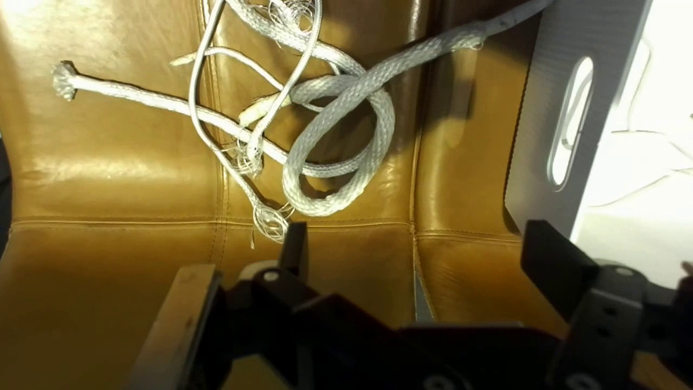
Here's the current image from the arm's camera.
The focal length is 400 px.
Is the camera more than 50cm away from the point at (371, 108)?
No

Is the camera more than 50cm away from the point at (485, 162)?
No

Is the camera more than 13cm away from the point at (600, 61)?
Yes

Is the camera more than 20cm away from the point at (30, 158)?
Yes

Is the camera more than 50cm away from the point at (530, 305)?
No

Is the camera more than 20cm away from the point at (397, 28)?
Yes

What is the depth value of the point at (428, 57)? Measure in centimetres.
36.5cm

